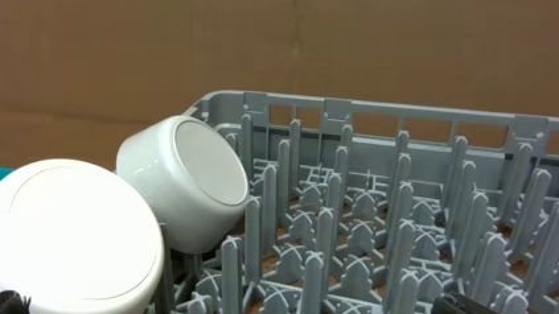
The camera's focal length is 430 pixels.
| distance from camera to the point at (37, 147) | 595 millimeters. |
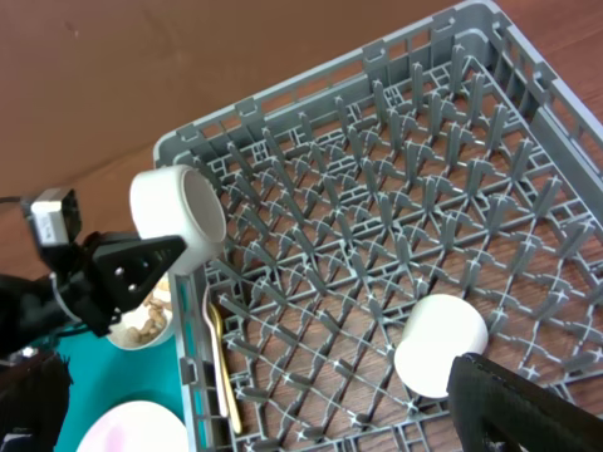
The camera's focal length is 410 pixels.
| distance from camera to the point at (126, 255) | 349 millimeters. |
